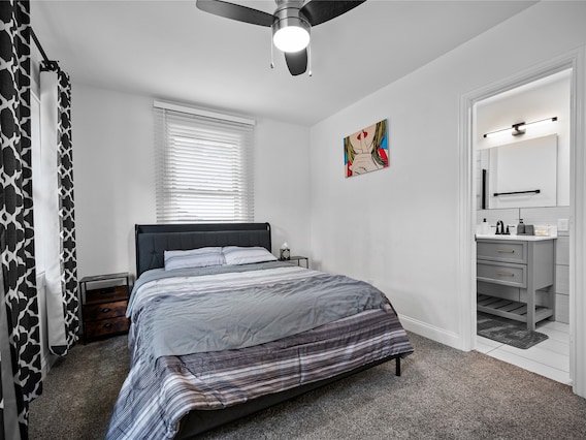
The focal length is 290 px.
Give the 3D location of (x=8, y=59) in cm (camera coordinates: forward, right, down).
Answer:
(145, -140, -79)

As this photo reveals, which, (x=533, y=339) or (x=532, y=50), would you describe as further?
(x=533, y=339)

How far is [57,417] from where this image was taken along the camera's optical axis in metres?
1.79

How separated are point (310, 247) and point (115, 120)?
3.11 metres

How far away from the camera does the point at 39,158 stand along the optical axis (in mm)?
2404

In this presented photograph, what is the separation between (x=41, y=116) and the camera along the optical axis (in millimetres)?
2434

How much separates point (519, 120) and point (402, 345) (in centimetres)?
335

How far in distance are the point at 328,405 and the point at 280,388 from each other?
1.58 feet

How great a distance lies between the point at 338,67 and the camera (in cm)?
286

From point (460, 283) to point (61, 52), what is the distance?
4.08 meters

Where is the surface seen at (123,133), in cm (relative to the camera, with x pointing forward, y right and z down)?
(341, -197, -100)

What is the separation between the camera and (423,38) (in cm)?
243

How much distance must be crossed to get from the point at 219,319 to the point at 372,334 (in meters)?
1.05

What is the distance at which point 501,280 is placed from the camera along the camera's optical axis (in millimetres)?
3244

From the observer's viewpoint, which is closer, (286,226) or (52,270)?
(52,270)

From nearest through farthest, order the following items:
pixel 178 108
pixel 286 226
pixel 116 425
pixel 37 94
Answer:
pixel 116 425 → pixel 37 94 → pixel 178 108 → pixel 286 226

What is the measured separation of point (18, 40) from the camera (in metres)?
1.85

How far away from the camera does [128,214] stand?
3.43 metres

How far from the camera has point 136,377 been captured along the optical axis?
4.60 feet

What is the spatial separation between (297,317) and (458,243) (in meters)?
1.73

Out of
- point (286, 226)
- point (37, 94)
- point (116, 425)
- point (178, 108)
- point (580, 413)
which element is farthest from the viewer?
point (286, 226)

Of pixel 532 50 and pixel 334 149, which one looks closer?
pixel 532 50

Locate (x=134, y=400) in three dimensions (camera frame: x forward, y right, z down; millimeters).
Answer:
(1353, -731, 832)
